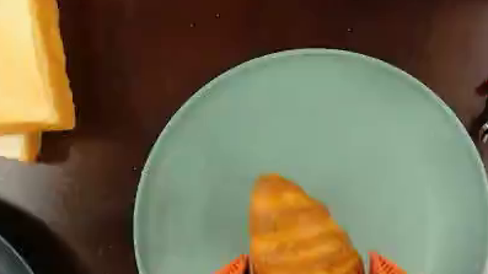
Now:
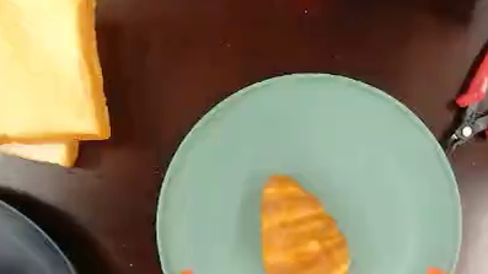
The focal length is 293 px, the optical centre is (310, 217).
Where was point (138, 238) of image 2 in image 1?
[116, 245]
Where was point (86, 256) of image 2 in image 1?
[57, 265]
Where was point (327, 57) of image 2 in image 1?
[337, 29]
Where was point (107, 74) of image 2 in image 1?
[71, 51]
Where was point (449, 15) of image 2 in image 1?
out of view
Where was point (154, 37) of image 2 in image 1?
[128, 5]
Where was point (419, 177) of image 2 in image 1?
[445, 174]
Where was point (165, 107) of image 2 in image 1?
[143, 90]
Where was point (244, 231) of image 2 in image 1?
[238, 237]
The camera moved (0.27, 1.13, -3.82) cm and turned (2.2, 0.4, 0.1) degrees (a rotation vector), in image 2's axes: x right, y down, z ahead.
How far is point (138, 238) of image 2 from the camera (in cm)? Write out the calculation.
Match in image 1: (116, 245)
Lens distortion: small
Corrected for the turn = (116, 245) rotated by (-2.2, -0.4, -0.1) degrees = (112, 257)
Shift in x = 112 - 138 = -26 px
Pixels from centre = 112 - 310 = -198 px
Depth = (focal length * move right - pixels from centre * move ahead) / shift = (293 * 0.27 - (-198) * (-3.82)) / (-26) = (79.11 - 756.36) / (-26) = -677.25 / (-26) = 26.0 cm
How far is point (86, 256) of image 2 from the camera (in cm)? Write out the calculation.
Match in image 1: (57, 265)
Lens distortion: small
Corrected for the turn = (57, 265) rotated by (-2.2, -0.4, -0.1) degrees = (52, 277)
Shift in x = 52 - 86 = -34 px
Pixels from centre = 52 - 310 = -258 px
Depth = (focal length * move right - pixels from centre * move ahead) / shift = (293 * 0.27 - (-258) * (-3.82)) / (-34) = (79.11 - 985.56) / (-34) = -906.45 / (-34) = 26.7 cm
